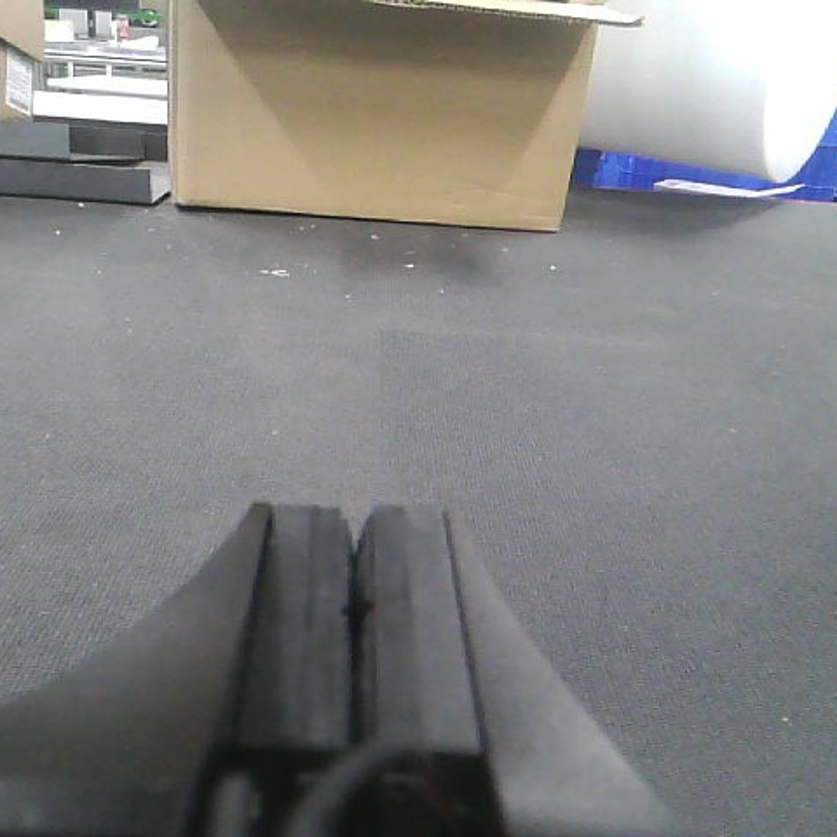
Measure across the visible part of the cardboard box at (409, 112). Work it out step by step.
Real size ~ 43.0 cm
Edge pixels: (173, 109), (580, 115)
Size in pixels = sqrt((580 - 173)**2 + (115 - 109)**2) = 407 px
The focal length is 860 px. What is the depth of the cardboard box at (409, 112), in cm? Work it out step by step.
Distance from the camera = focal length * real size / size in pixels = 860 * 43.0 / 407 = 90.9 cm
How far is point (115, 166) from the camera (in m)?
0.944
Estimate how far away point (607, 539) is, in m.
0.383
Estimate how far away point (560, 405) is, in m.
0.517
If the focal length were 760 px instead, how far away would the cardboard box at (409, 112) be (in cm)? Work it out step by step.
Distance from the camera = focal length * real size / size in pixels = 760 * 43.0 / 407 = 80.3 cm
